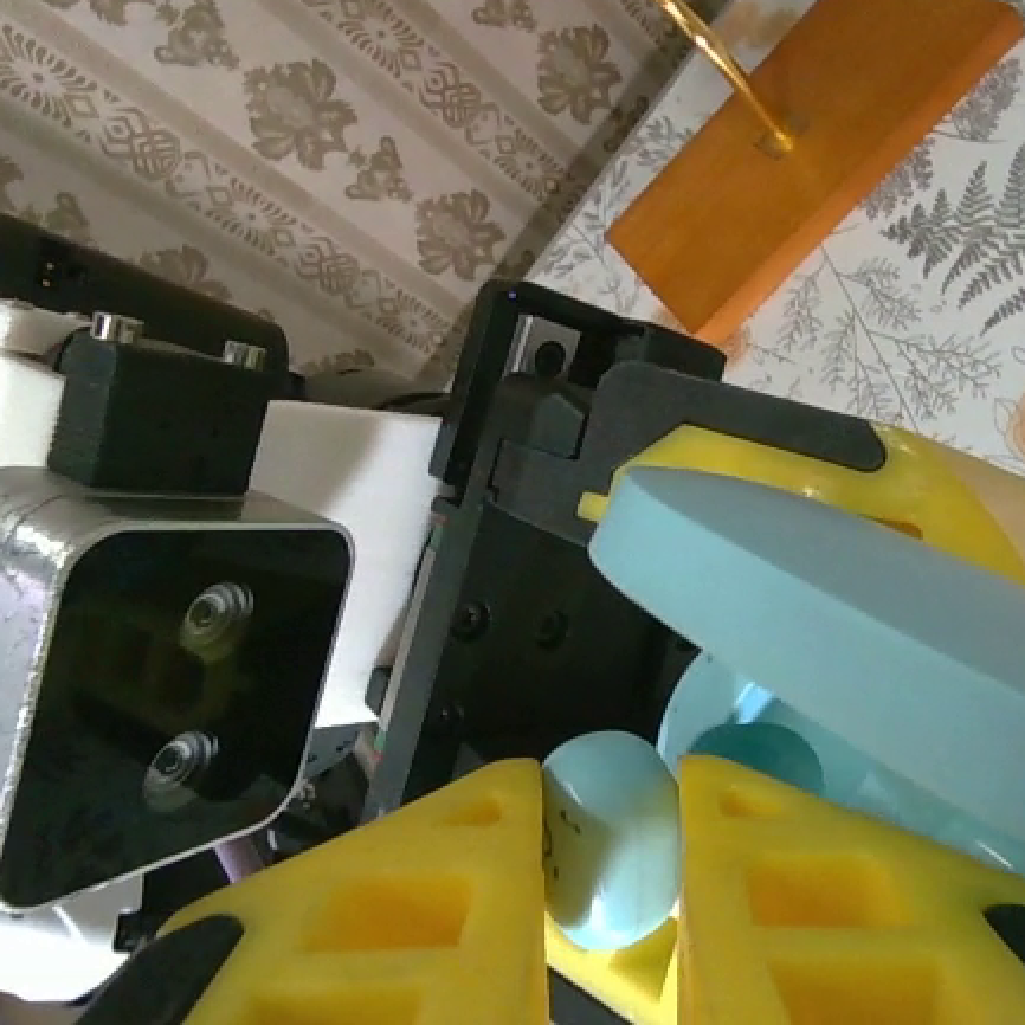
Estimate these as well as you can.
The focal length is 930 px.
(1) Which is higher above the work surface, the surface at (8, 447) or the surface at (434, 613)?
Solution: surface at (8, 447)
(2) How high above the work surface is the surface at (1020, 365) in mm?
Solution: 0
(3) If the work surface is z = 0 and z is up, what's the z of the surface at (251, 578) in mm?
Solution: 290
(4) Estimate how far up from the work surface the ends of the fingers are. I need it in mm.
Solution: 263
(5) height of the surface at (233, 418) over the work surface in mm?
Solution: 295
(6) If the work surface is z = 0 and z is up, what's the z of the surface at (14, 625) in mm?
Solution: 311
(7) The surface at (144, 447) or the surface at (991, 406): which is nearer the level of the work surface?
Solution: surface at (991, 406)
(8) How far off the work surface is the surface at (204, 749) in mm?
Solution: 286
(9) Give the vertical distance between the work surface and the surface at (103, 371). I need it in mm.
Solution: 311
